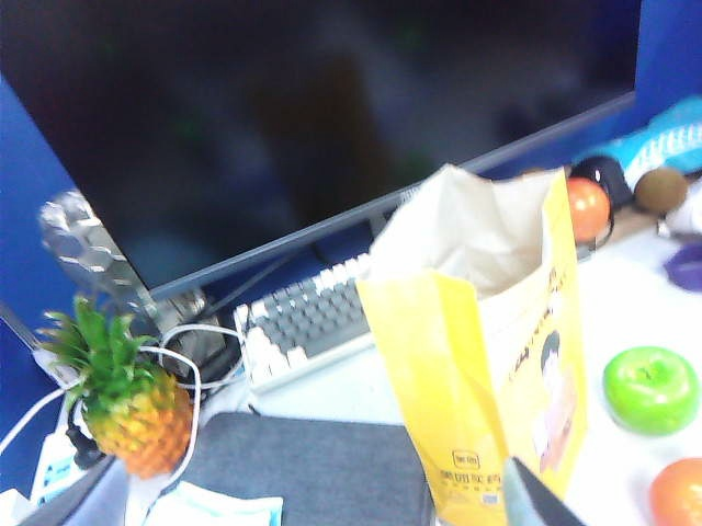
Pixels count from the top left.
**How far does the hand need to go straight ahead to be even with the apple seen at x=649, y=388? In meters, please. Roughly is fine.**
0.27 meters

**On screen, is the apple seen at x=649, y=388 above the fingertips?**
Yes

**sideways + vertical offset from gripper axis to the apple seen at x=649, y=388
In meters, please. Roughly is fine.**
Right 0.26 meters, down 0.23 meters

